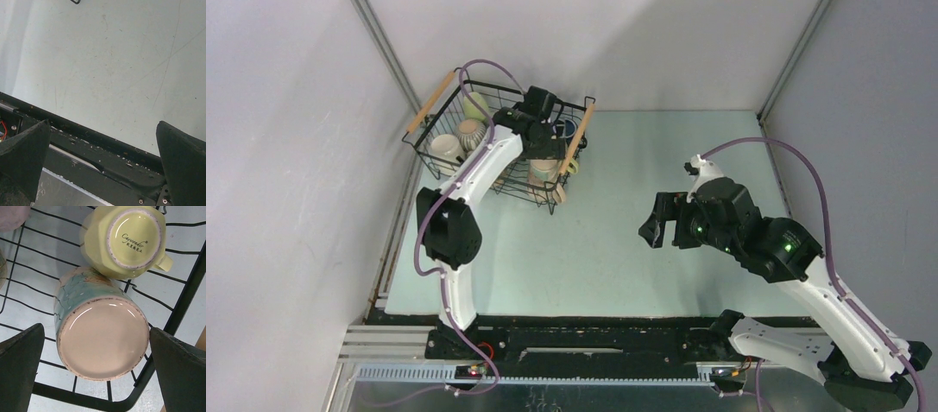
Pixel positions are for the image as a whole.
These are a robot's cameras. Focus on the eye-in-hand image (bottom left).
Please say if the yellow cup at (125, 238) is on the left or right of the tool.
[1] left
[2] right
2

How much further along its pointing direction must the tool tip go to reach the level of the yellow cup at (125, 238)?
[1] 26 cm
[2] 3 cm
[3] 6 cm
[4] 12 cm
3

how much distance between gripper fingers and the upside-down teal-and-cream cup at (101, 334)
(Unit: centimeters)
1 cm

